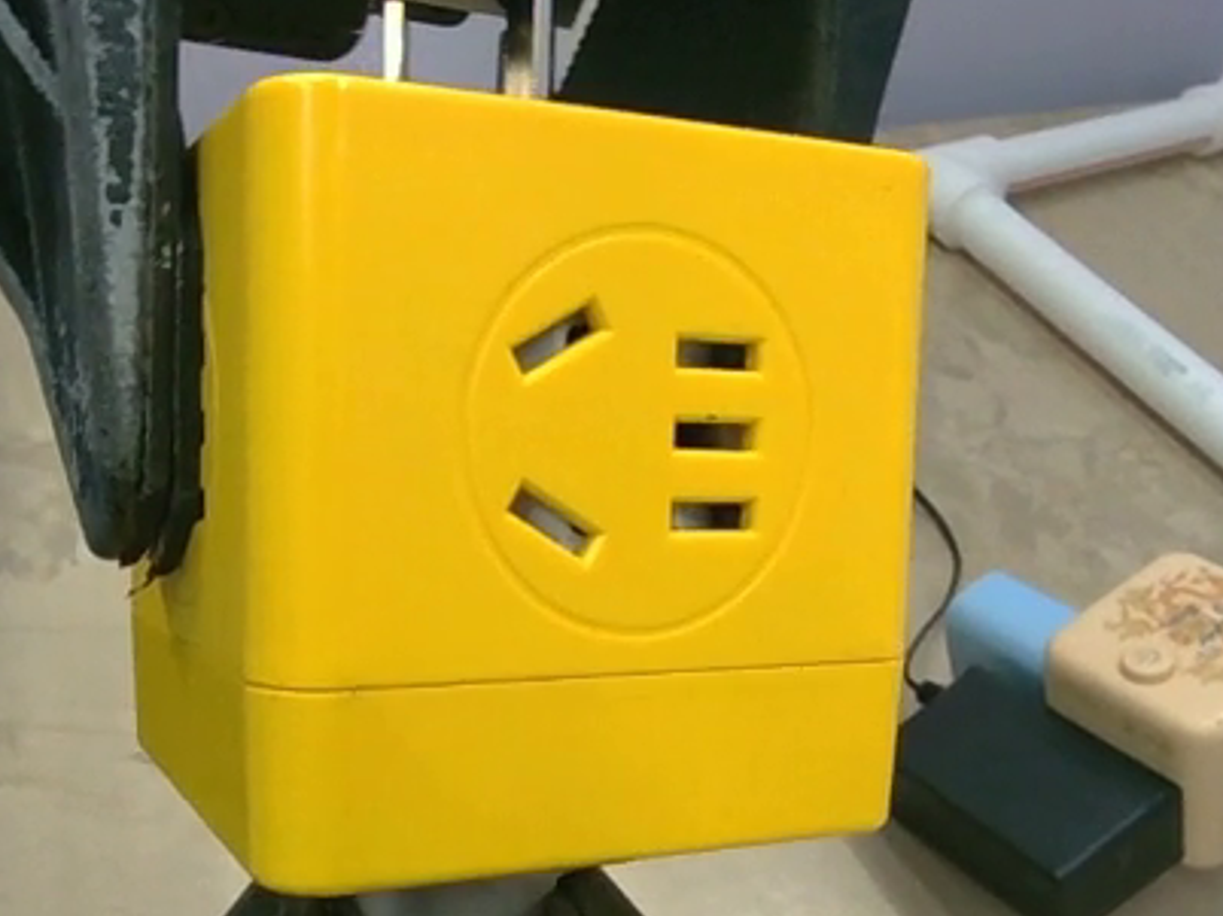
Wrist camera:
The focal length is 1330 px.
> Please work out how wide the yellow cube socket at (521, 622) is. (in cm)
5.6 centimeters
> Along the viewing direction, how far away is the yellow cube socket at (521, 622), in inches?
3.8 inches
